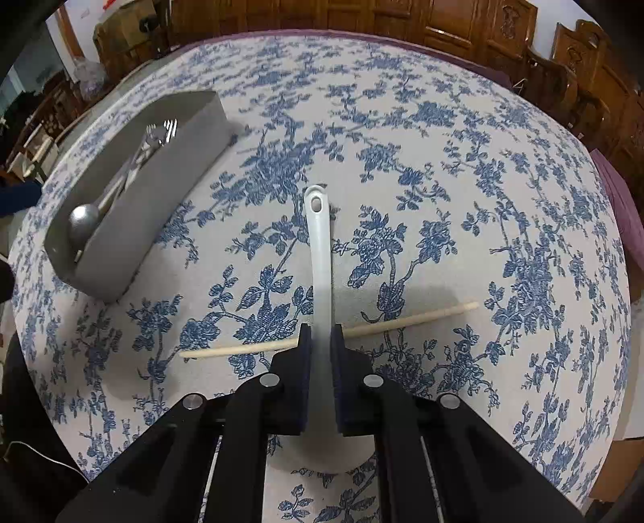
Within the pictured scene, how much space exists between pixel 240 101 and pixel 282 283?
0.250 m

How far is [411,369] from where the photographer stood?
0.129 m

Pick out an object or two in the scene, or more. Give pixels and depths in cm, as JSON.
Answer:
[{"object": "chopstick", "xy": [411, 320], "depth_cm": 13.9}]

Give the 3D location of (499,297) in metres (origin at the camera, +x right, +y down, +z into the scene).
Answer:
(0.126, 0.018, 0.141)

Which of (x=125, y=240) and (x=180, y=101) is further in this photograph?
(x=180, y=101)

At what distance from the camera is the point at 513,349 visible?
126 millimetres

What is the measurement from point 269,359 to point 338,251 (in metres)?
0.080

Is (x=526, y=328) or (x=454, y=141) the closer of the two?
(x=526, y=328)

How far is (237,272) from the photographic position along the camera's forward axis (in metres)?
0.157

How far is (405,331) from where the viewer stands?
0.138 m

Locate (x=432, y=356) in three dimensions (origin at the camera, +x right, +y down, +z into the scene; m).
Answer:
(0.067, 0.051, 0.131)

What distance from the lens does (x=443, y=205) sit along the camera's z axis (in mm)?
171

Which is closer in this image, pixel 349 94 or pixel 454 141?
pixel 454 141

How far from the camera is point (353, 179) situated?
0.600 ft

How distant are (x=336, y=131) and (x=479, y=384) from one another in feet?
0.774

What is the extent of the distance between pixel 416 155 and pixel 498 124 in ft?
0.597

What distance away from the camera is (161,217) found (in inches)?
6.65

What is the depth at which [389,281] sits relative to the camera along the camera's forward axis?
0.492 ft
